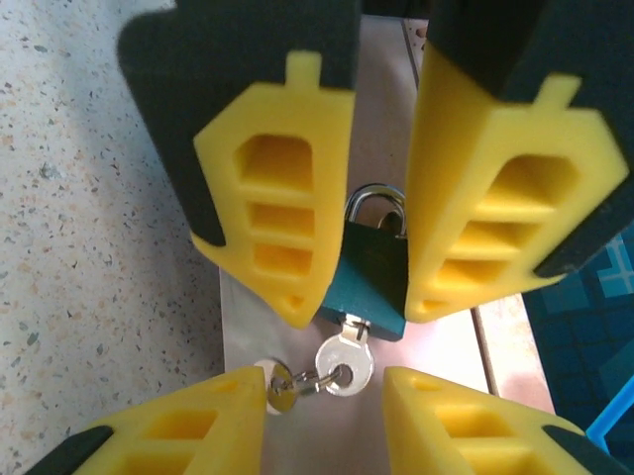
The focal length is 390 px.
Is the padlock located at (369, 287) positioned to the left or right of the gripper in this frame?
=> Right.
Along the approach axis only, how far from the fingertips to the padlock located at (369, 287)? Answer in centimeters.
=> ~0.9 centimeters.
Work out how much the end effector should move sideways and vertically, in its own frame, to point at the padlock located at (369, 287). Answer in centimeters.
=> 1.0 centimeters to the right / 2.2 centimeters up.
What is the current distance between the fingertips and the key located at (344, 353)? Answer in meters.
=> ~0.010 meters.
